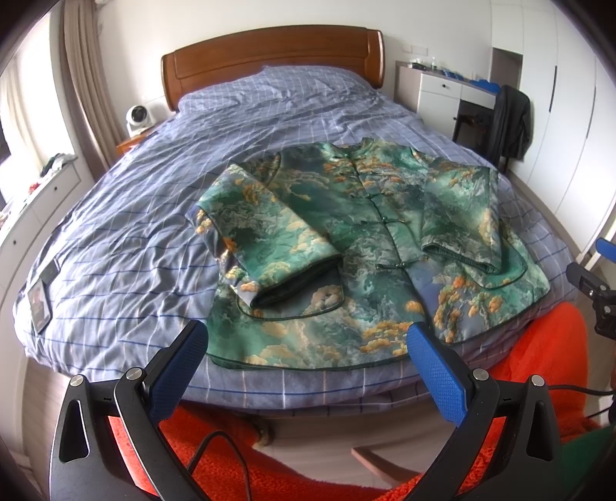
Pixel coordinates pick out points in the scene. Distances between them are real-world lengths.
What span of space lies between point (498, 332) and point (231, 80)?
2.13m

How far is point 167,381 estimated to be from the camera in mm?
70

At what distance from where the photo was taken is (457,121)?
1.53 metres

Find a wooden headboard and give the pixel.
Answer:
(277, 50)

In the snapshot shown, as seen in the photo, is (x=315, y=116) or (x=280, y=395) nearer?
(x=280, y=395)

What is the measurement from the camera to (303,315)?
0.28m

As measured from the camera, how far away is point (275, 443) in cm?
55.9

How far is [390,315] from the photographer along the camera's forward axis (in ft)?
0.90

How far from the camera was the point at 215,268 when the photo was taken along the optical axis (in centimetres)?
36.5

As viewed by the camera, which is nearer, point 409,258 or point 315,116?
point 409,258

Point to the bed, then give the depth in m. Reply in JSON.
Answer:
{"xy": [154, 216], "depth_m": 0.466}

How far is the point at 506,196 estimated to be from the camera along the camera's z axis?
0.46m

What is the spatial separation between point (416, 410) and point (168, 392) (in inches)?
32.29

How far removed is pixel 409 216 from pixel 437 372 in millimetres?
363

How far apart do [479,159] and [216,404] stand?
967mm

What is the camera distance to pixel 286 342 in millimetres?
254

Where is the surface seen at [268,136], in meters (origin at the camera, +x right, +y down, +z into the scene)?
(-0.139, -0.417, 0.752)

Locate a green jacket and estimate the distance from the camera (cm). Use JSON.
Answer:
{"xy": [358, 246], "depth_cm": 34.6}

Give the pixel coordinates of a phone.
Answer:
[38, 304]

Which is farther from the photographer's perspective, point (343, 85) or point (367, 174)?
point (343, 85)

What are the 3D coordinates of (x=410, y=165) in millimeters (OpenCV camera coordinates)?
(265, -231, 543)
